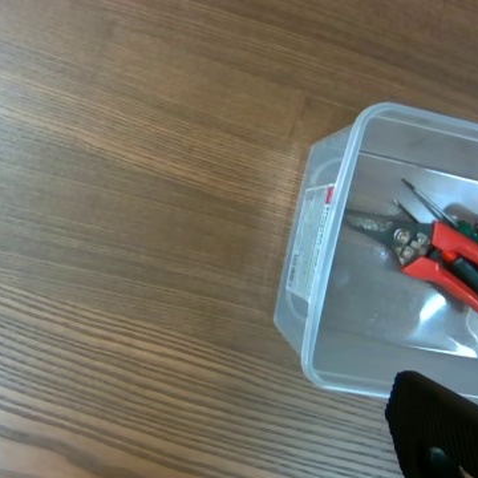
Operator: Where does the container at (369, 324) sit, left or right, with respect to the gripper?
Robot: Right, judging by the image.
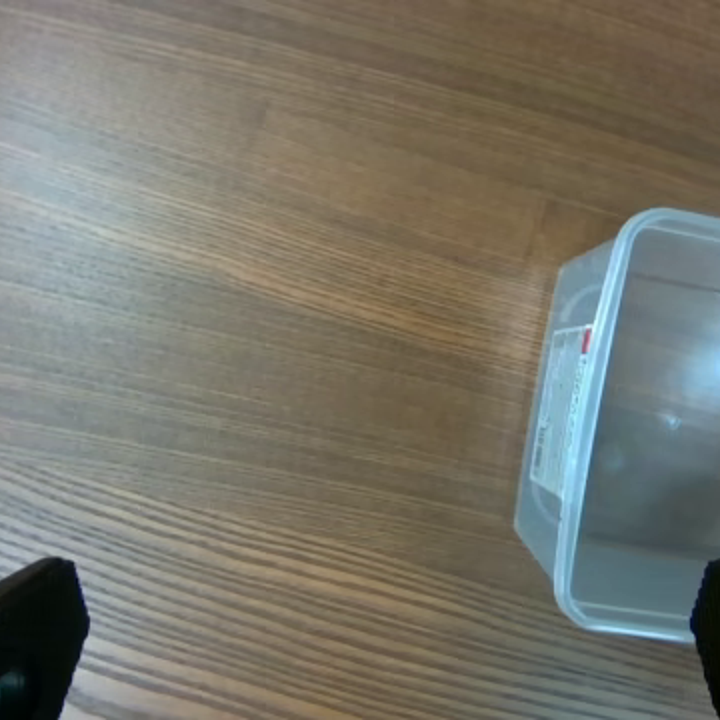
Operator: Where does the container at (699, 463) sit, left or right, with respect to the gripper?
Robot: Right, judging by the image.
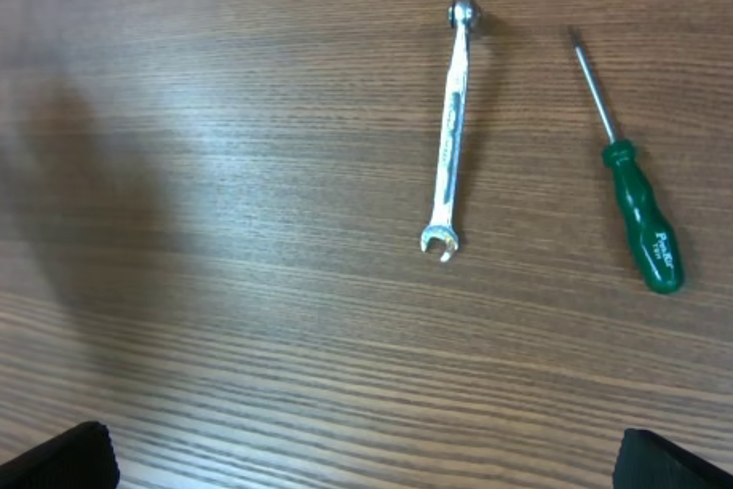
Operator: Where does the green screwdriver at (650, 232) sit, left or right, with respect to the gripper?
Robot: Right, judging by the image.
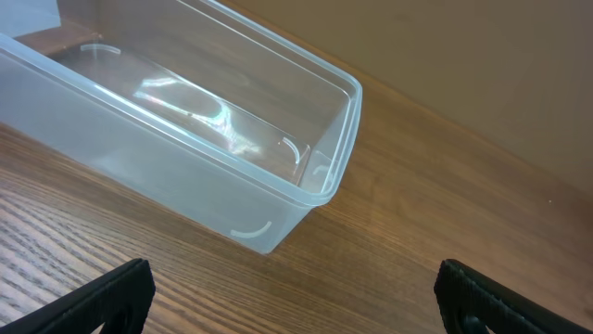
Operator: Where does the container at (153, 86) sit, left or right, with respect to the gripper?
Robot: Left, judging by the image.
